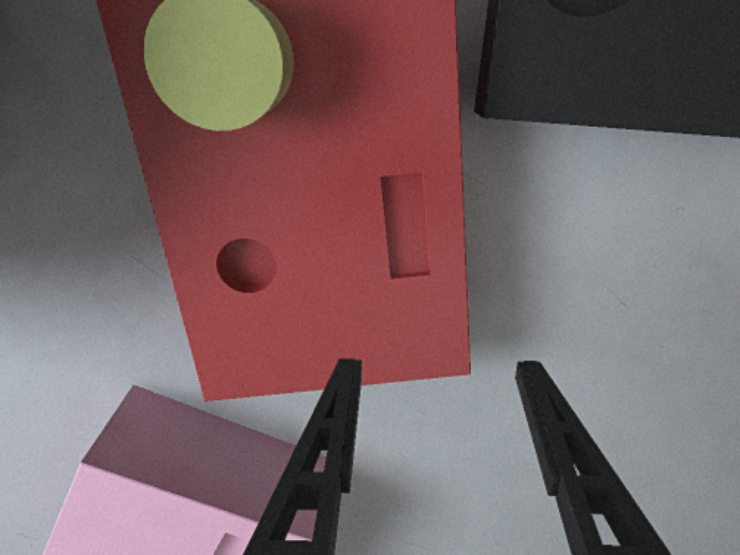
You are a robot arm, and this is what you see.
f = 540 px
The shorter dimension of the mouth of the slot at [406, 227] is 0.6 inches.
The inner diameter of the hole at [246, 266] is 0.8 inches.
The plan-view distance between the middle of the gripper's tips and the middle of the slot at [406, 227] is 0.8 inches.
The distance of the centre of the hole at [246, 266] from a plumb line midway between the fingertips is 2.4 inches.
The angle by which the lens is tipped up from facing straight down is 24 deg.
